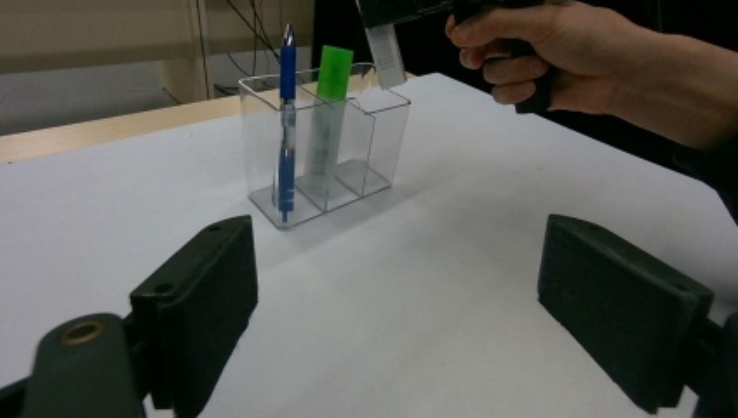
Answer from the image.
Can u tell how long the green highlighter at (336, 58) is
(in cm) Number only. 11.6
